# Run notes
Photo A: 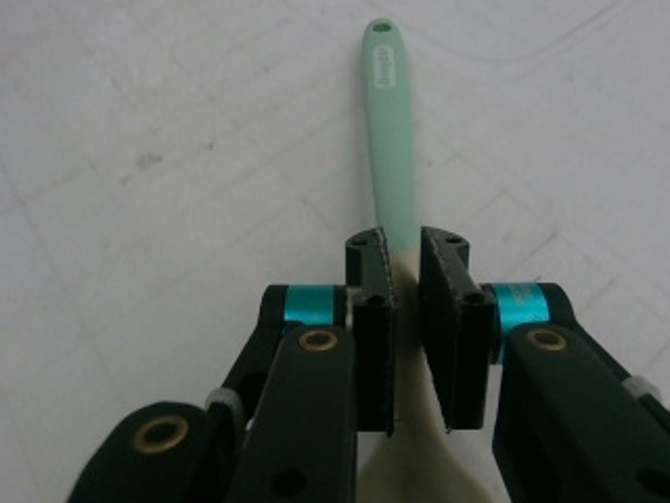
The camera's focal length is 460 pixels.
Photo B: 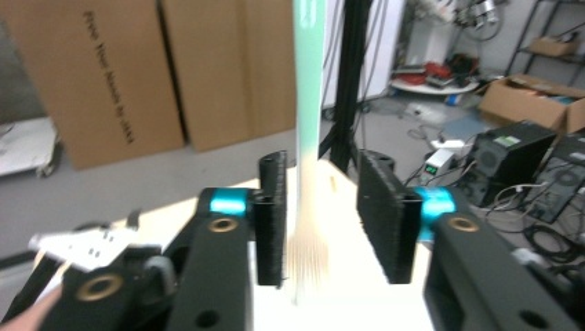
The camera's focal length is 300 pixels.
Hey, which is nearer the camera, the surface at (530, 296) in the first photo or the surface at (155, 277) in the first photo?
surface at (530, 296) in the first photo
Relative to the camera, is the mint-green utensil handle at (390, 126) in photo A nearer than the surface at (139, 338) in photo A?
nope
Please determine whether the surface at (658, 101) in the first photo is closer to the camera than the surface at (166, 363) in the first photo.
nope
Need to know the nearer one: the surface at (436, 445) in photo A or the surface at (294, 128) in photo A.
surface at (436, 445) in photo A
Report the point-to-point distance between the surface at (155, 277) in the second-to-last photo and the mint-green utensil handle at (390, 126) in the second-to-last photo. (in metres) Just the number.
0.084
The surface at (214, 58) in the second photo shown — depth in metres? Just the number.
1.638
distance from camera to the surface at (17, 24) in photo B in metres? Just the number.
1.272
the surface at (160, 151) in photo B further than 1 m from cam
yep
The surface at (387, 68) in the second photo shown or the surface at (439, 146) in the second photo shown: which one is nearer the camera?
surface at (439, 146) in the second photo shown
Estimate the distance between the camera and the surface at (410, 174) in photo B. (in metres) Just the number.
1.811
